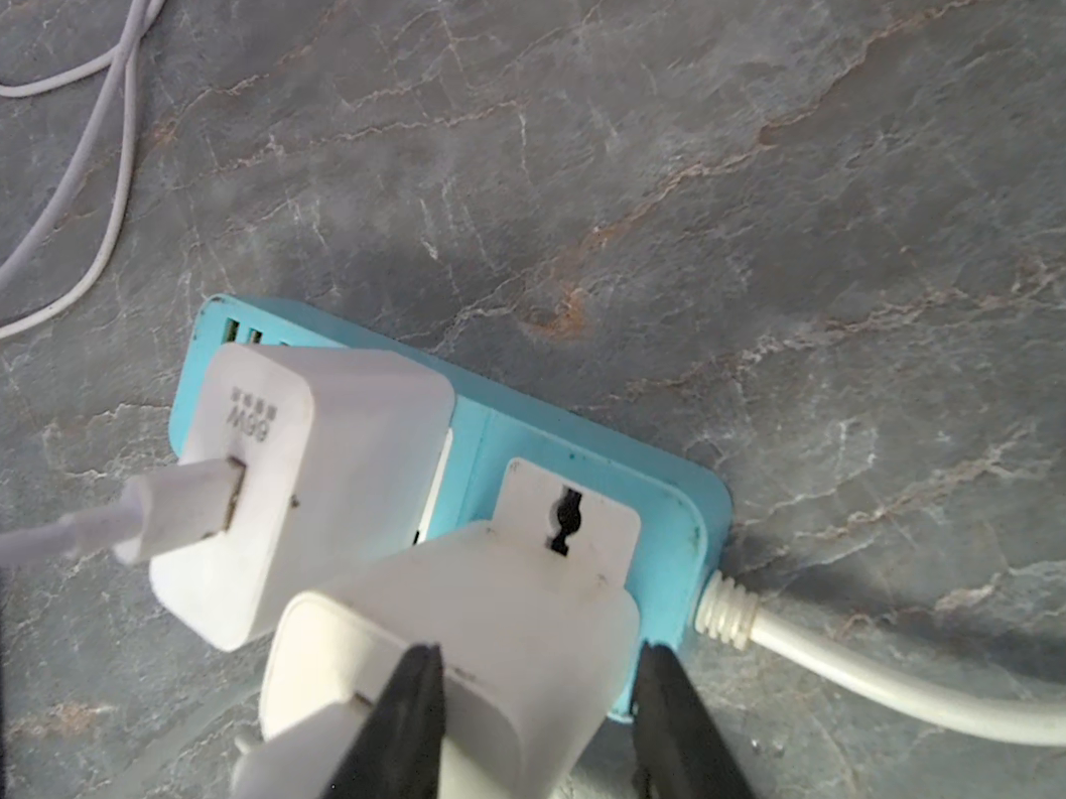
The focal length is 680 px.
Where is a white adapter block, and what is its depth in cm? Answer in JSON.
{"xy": [530, 617], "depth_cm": 11.7}
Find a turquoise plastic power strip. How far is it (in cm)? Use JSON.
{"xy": [671, 491], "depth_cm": 14.3}
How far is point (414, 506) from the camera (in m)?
0.158
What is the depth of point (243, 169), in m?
0.243
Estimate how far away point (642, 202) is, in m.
0.182
